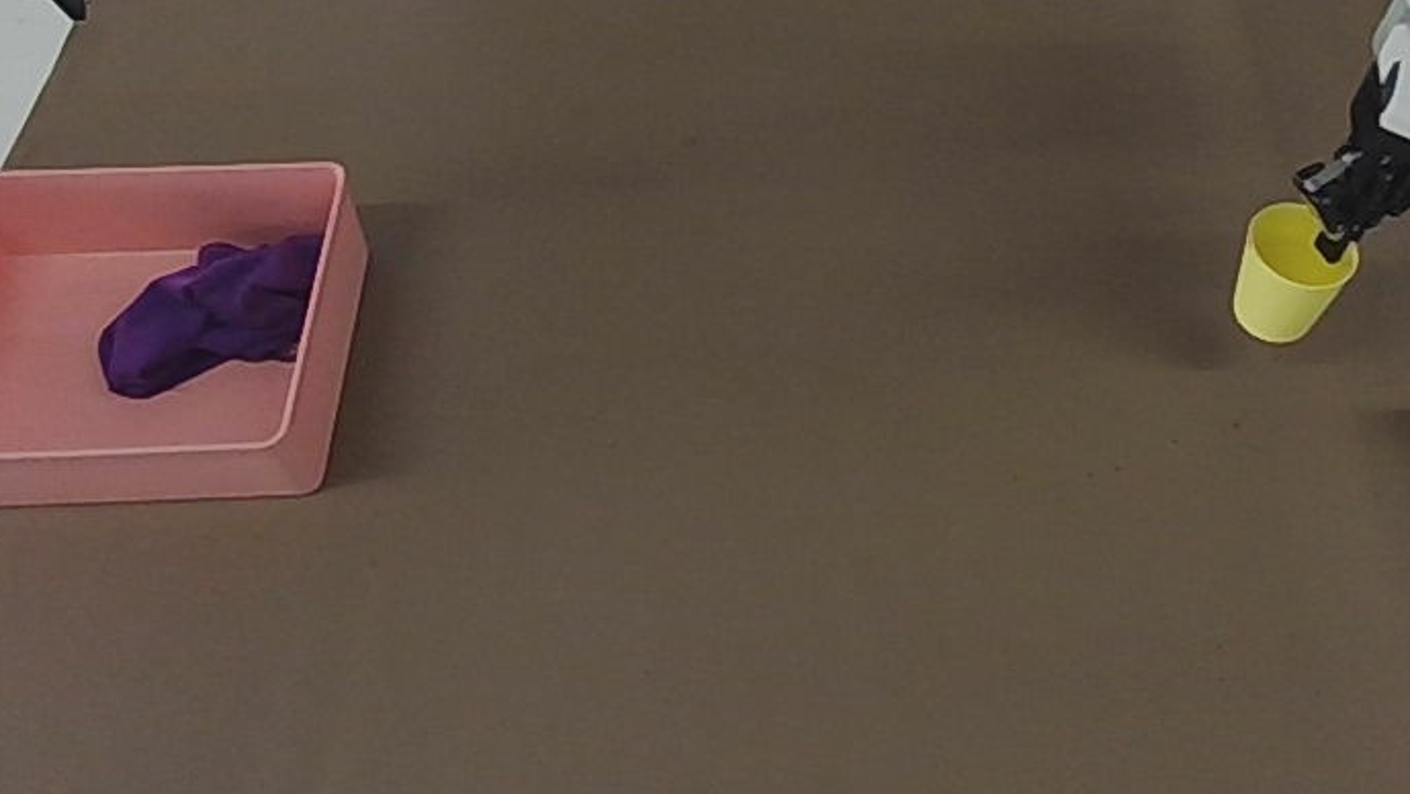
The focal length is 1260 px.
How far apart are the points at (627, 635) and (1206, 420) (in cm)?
46.0
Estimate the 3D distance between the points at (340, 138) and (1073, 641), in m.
0.75
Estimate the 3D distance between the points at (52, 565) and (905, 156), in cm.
72.2
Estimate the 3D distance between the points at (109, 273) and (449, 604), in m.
0.42
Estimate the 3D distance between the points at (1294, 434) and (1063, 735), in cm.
29.7
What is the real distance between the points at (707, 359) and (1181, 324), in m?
0.39
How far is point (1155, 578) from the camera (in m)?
0.90
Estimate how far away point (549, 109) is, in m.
1.15
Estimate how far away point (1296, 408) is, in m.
0.98
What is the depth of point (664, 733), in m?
0.83
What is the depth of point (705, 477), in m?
0.94
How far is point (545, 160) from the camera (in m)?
1.11
